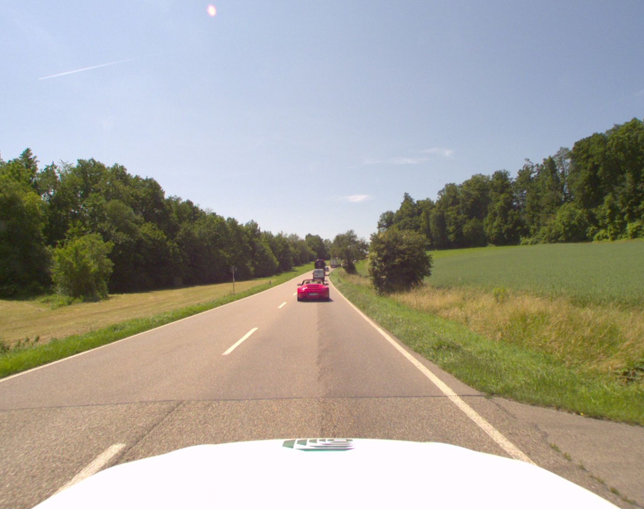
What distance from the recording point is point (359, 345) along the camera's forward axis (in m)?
9.32

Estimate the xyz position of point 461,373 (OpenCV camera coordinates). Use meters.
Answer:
(2.04, 1.73, 6.34)

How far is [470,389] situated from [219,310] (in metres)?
16.7

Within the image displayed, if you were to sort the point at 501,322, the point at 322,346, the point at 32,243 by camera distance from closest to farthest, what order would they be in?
the point at 322,346 → the point at 501,322 → the point at 32,243

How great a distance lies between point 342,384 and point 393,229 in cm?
3155

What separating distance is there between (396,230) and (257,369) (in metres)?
30.7

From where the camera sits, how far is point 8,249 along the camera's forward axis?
53156 millimetres

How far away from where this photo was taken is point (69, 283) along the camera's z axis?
4479cm

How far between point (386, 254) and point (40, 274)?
1876 inches

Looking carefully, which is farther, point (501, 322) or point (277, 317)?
point (277, 317)

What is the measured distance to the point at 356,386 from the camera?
5.84 metres

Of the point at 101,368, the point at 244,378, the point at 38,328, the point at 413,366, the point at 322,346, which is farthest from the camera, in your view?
the point at 38,328

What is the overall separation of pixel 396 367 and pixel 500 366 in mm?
1599

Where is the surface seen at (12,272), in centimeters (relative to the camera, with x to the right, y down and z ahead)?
(-3814, 224, 5228)

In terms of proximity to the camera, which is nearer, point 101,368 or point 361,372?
point 361,372

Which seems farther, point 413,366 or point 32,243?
point 32,243

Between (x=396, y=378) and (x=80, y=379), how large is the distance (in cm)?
509

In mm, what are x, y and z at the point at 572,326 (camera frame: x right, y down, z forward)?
(6401, 1838, 11146)

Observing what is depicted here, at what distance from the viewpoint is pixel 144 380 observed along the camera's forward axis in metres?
6.60

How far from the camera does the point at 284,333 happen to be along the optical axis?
11.3 meters

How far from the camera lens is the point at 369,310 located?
17267 mm

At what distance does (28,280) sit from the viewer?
2130 inches

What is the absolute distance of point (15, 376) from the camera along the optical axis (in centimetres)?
737
